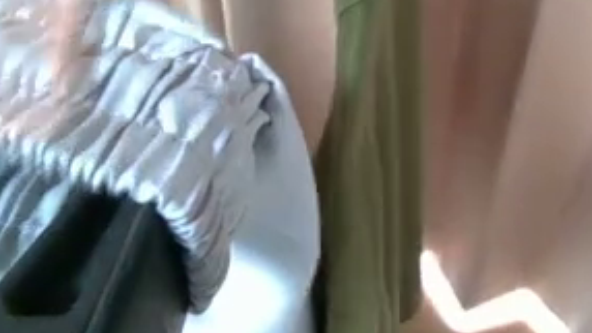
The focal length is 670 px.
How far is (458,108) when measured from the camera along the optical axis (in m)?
0.768

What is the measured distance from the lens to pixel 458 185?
888 mm

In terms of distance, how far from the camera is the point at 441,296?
1091 mm

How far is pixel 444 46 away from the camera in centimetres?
69.9
